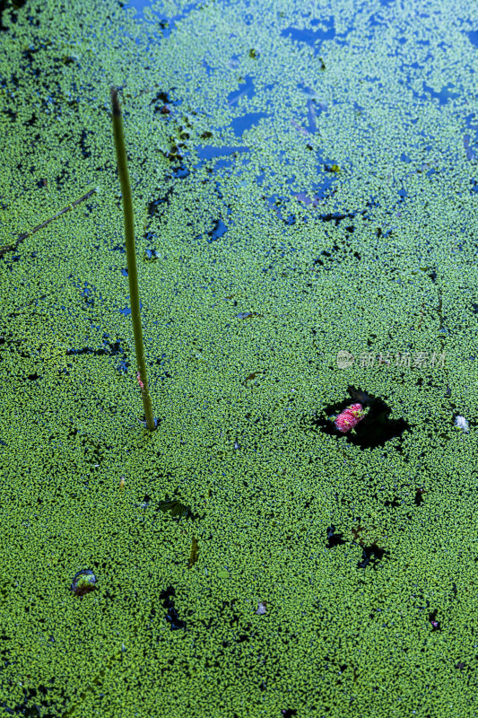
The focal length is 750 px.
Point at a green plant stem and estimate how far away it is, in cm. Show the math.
Location: (130, 257)
Endpoints: (114, 87), (149, 429)
Size in the image = √((149 - 114)² + (429 - 87)²) = 344 px
Actual size ≈ 48.0 cm
Depth = focal length · actual size / size in the image = 750 · 48.0 / 344 = 104.7 cm
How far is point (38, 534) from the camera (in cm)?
120.1
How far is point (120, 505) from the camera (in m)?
1.227
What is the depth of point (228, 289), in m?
1.472
